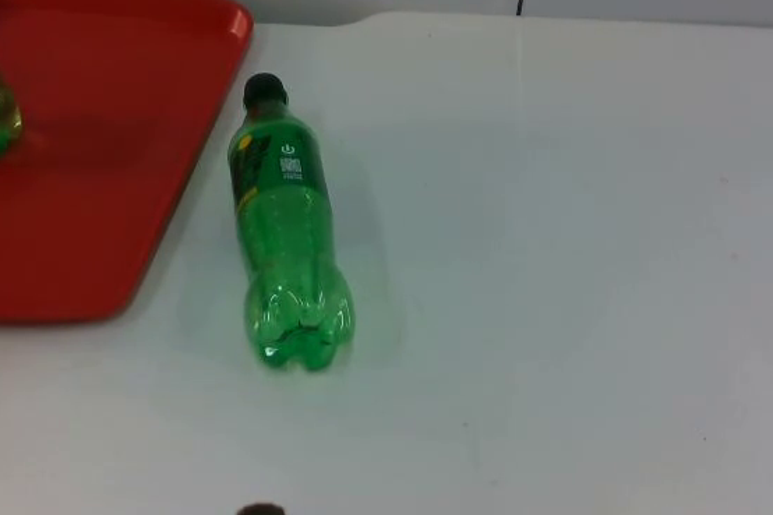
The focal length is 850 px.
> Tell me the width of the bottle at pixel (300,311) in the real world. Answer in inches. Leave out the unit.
2.2
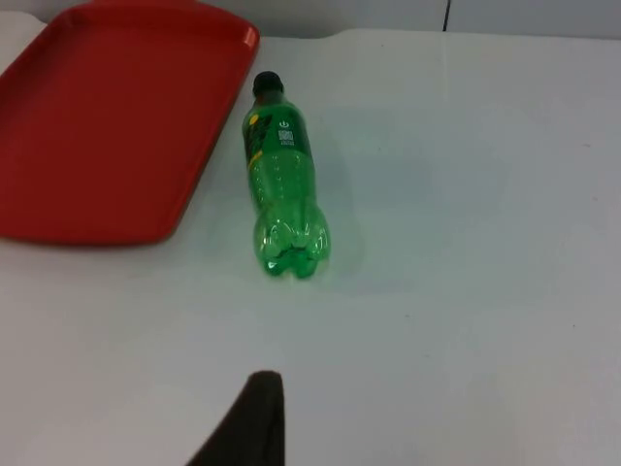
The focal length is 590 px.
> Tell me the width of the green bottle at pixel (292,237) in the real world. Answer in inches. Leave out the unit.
2.2
